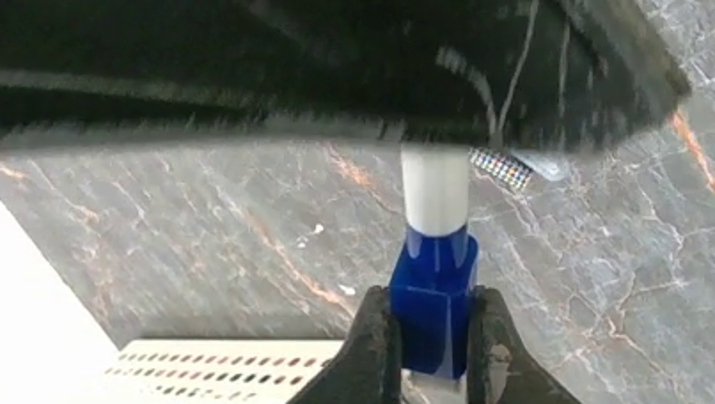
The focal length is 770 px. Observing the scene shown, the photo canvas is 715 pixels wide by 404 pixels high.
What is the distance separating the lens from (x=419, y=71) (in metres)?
0.077

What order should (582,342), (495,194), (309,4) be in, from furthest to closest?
(582,342), (495,194), (309,4)

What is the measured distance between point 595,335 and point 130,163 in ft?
0.989

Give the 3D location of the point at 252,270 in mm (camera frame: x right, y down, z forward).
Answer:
(-65, 44, 503)

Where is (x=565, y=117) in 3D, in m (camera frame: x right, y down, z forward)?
(0.022, -0.009, 0.081)

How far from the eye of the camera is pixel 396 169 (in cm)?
37.2

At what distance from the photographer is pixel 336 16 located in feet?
0.237

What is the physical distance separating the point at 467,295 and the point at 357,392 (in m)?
0.036

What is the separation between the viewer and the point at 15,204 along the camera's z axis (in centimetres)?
62.5

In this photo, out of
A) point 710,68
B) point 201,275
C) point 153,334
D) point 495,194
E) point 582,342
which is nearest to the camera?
point 710,68

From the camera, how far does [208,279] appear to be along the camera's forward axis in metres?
0.542

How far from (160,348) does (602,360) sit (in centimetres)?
36.6

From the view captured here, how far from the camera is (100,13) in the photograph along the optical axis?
7.1cm

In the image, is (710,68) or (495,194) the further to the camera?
(495,194)

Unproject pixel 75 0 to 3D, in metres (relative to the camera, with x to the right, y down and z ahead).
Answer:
(-0.024, -0.017, 0.070)

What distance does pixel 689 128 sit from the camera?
275 millimetres

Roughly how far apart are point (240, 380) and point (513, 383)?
0.445m

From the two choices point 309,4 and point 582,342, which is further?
point 582,342

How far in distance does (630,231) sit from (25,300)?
53.6 cm

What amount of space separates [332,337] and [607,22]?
0.447 metres

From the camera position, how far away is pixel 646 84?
0.079 m

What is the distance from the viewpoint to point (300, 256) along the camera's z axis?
1.521 ft

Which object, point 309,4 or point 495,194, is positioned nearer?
point 309,4
